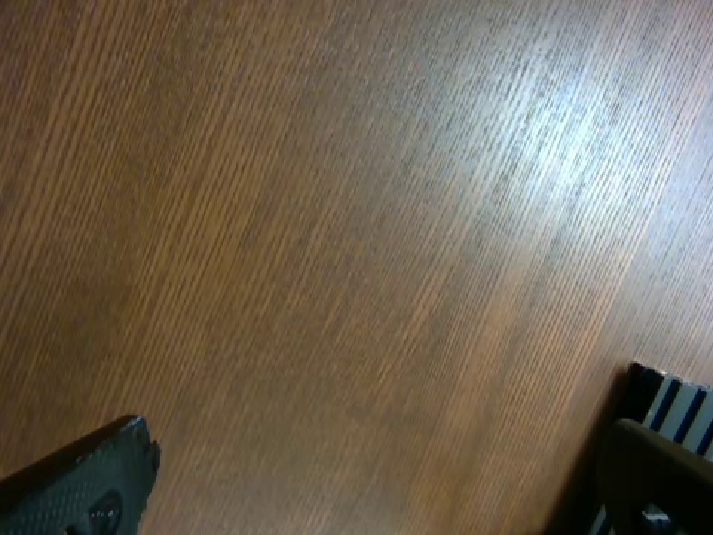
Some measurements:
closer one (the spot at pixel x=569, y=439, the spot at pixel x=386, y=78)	spot at pixel x=386, y=78
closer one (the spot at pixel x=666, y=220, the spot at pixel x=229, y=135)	spot at pixel x=229, y=135
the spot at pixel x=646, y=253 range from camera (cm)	24.9
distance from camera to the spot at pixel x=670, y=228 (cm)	24.9
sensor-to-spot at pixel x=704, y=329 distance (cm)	26.9
